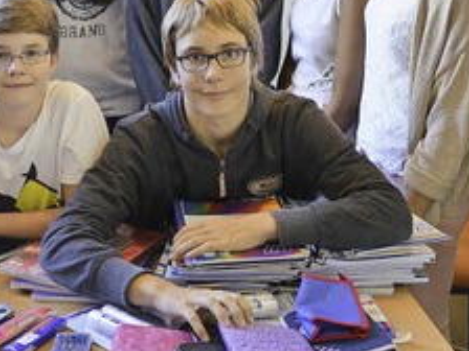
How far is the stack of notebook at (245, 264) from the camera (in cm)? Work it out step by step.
Edge pixels: (165, 250), (312, 250)
Real size ≈ 22.6 cm
Apparent size = 312 - 165 = 147 px
Focal length ≈ 1070 px
Distance from the camera = focal length · real size / apparent size = 1070 · 22.6 / 147 = 164.5 cm
